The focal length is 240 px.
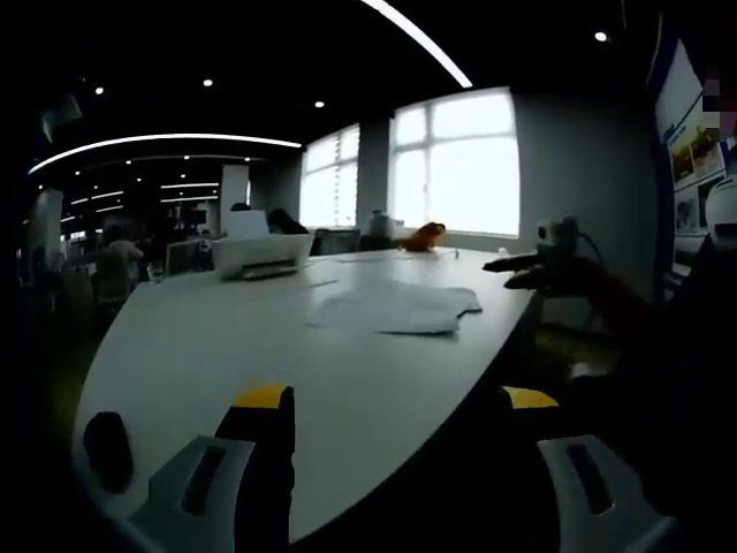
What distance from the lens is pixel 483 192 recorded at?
233.9cm

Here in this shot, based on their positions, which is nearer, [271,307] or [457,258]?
[271,307]

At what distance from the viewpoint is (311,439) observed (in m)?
0.174

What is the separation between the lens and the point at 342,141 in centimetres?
360.2

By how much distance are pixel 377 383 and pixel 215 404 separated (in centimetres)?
19.6

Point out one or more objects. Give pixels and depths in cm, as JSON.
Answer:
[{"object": "white printer", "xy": [263, 254], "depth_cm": 87.3}, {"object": "white table", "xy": [207, 346], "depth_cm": 30.3}, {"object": "orange toy", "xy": [424, 237], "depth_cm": 187.9}]

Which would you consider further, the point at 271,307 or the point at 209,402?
the point at 271,307

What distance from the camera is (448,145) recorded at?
2.488 metres

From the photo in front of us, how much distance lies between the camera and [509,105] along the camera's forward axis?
1.913 m

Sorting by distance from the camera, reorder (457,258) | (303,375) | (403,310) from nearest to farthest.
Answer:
(303,375), (403,310), (457,258)

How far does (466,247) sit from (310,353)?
244.8 centimetres

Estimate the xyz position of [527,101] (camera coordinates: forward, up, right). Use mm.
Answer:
(1763, 1863, 1480)

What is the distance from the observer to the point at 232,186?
4.421 m

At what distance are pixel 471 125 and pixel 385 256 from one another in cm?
202.6

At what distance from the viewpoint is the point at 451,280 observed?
0.855m

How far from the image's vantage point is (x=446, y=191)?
261.6 cm

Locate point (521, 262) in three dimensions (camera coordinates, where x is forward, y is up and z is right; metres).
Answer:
(0.430, 0.029, 0.260)

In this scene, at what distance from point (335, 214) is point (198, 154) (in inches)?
130.92
